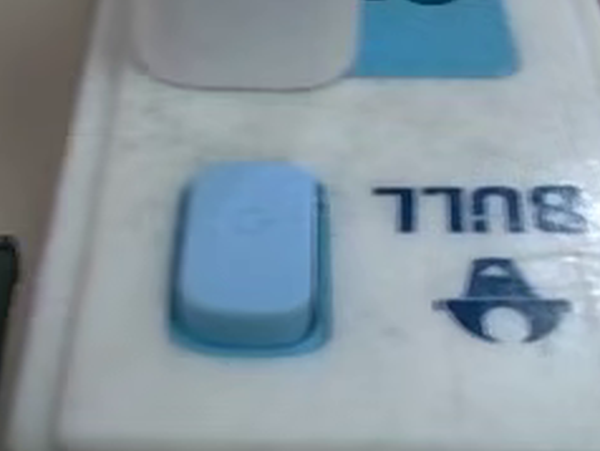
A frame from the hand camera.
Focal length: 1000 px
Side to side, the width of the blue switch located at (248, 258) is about 0.012 m.
